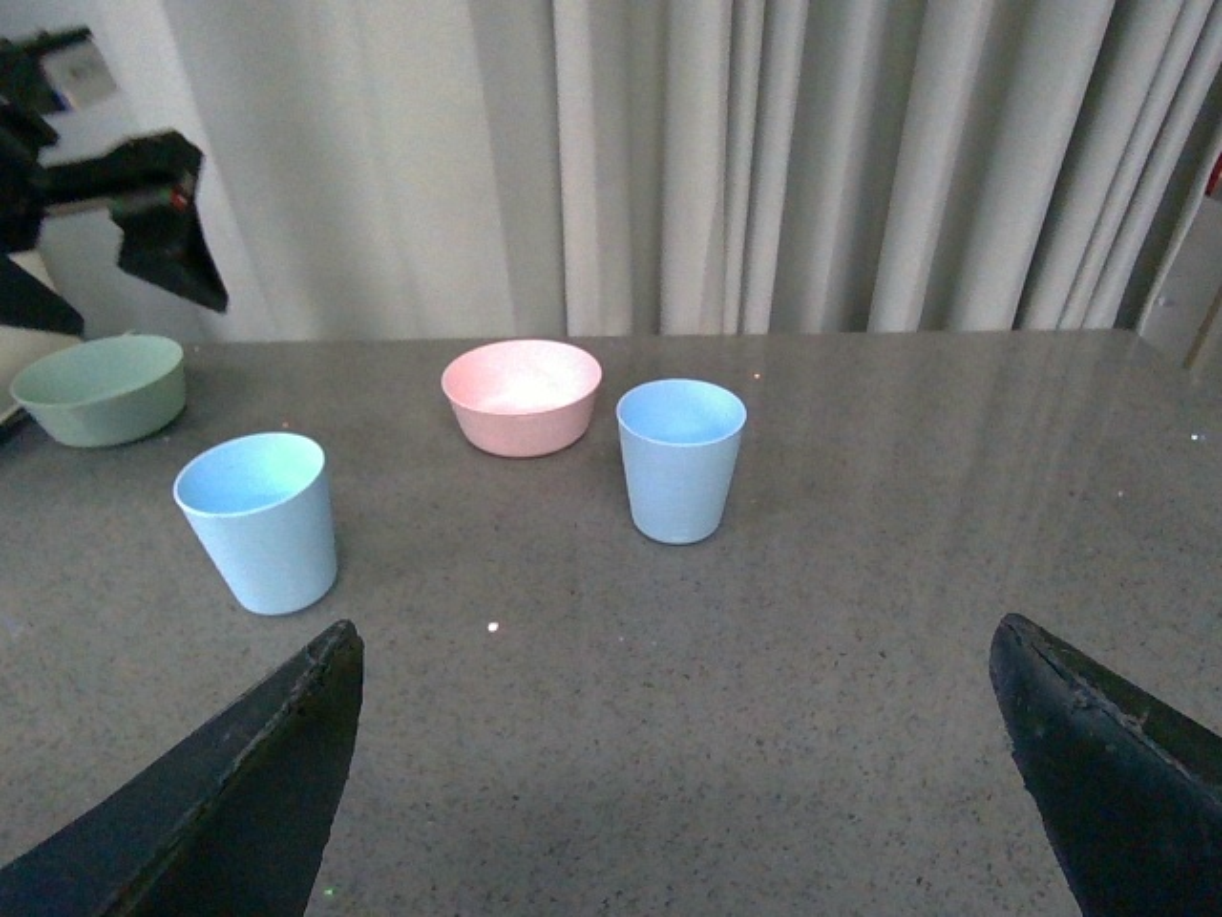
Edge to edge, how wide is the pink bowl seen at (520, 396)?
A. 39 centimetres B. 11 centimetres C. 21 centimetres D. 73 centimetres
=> B
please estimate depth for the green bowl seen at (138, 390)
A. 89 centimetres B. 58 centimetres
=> B
